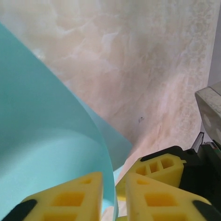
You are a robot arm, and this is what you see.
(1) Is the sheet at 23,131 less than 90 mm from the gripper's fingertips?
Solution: Yes
